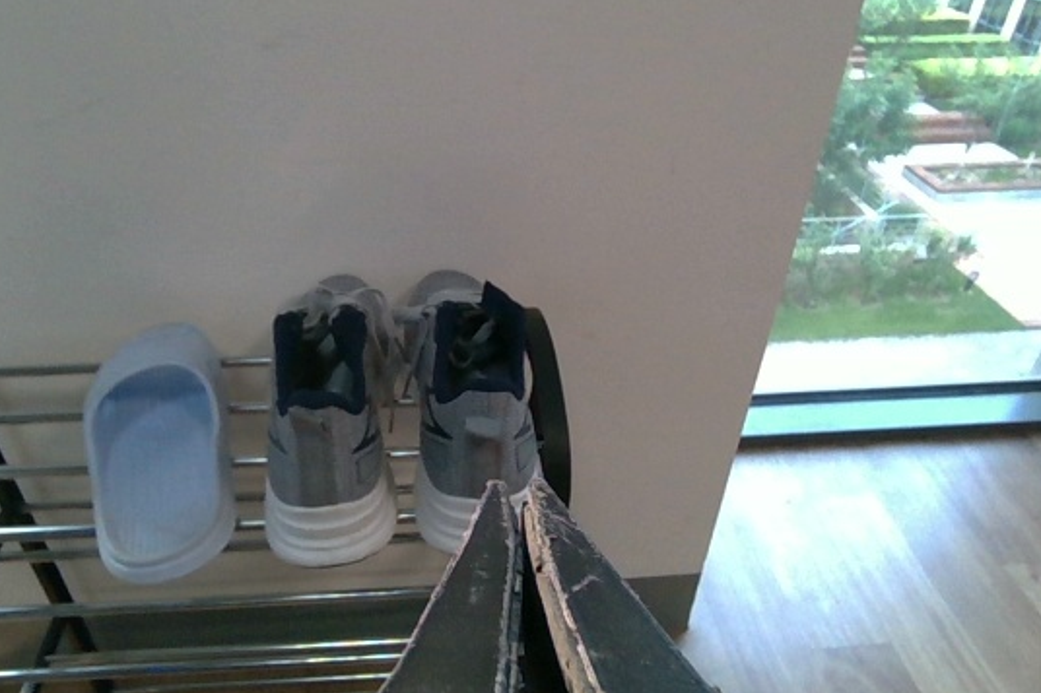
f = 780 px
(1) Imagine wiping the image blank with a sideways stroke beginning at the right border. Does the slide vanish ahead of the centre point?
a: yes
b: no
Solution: b: no
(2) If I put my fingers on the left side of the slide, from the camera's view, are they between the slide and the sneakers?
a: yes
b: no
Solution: b: no
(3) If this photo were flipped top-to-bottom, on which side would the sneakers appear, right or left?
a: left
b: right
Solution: a: left
